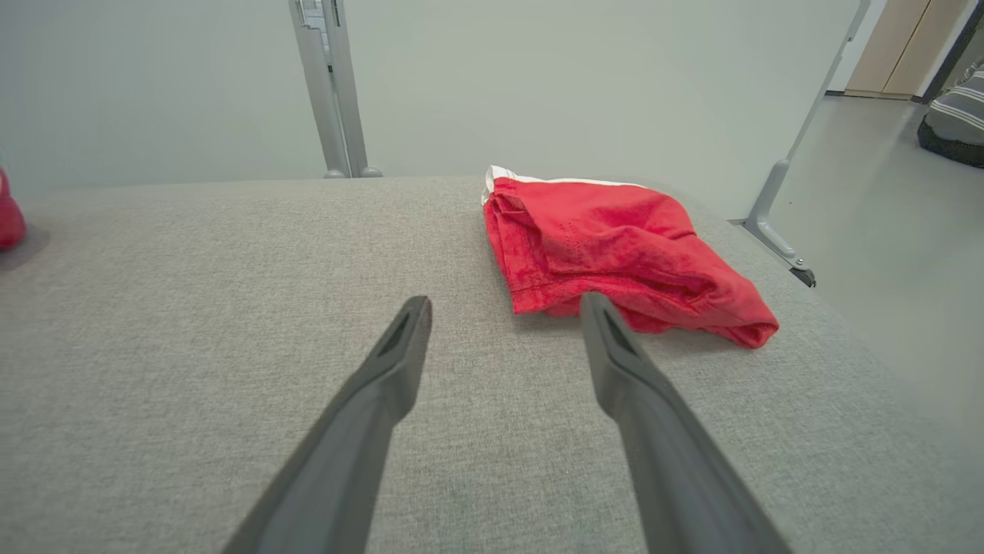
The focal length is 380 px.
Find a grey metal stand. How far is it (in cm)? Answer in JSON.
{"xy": [759, 228], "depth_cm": 94.7}
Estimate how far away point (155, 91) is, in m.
0.530
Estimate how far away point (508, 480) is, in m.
0.150
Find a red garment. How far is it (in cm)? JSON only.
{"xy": [586, 237], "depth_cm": 18.6}
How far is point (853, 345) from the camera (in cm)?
22.7
